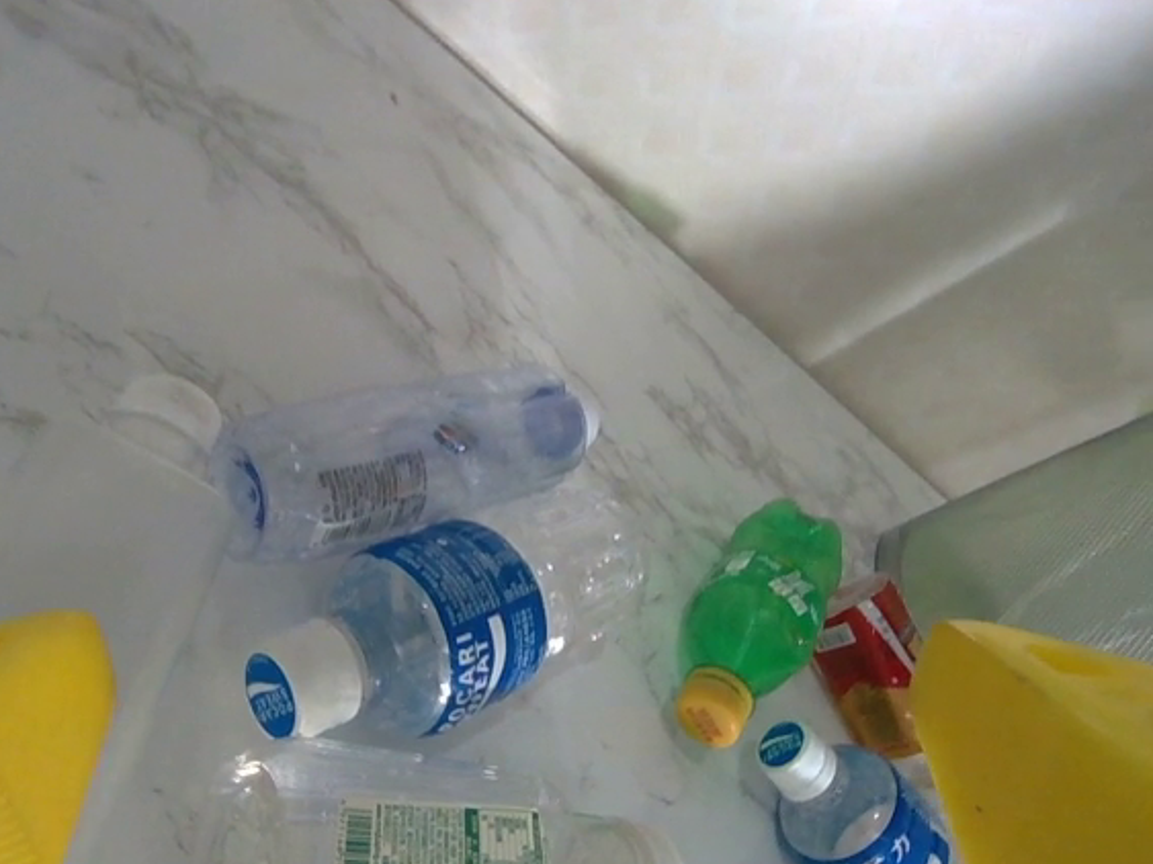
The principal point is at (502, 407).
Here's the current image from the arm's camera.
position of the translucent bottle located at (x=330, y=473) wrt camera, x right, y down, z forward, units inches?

(-2.1, 0.8, 9.7)

